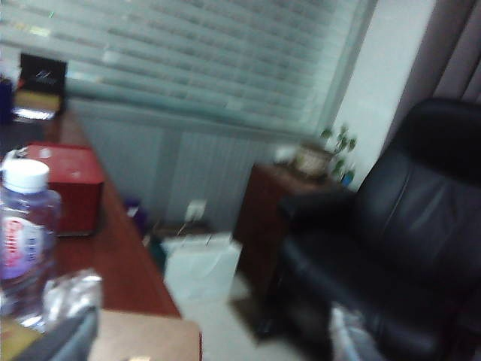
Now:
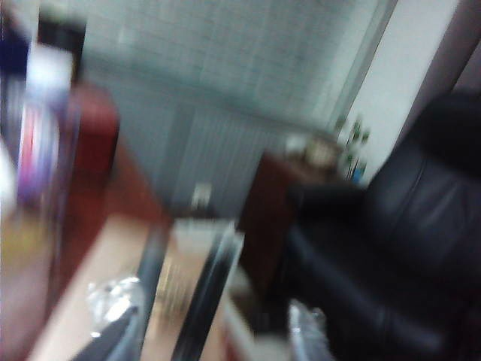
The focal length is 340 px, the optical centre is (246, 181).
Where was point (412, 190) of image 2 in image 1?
[401, 194]
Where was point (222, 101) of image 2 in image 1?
[209, 116]
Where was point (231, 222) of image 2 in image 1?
[228, 233]
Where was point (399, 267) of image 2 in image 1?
[392, 271]
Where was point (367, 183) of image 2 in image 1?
[357, 188]
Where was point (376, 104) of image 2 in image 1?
[362, 107]
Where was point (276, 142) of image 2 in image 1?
[265, 150]
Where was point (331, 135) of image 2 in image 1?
[320, 141]
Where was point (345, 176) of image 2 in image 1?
[336, 180]
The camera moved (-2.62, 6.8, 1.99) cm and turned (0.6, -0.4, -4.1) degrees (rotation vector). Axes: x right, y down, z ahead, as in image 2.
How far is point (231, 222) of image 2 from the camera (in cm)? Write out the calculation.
Same point in image 1: (228, 233)
Lens distortion: small
Corrected for the turn = (228, 233) rotated by (-0.6, 0.4, 4.1) degrees = (227, 235)
Shift in y = 235 - 222 = 13 px
Pixels from centre = 235 - 181 = 54 px
Depth = (focal length * move down - pixels from centre * move ahead) / shift = (340 * 6.8 - 54 * 1.99) / 13 = (2312 - 107.46) / 13 = 2204.54 / 13 = 169.6 cm
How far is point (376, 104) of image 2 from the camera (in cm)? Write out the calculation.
Same point in image 1: (362, 107)
Lens distortion: small
Corrected for the turn = (362, 107) rotated by (-0.6, 0.4, 4.1) degrees = (369, 119)
Shift in y = 119 - 104 = 15 px
Pixels from centre = 119 - 181 = -62 px
Depth = (focal length * move down - pixels from centre * move ahead) / shift = (340 * 6.8 - (-62) * 1.99) / 15 = (2312 - (-123.38)) / 15 = 2435.38 / 15 = 162.4 cm
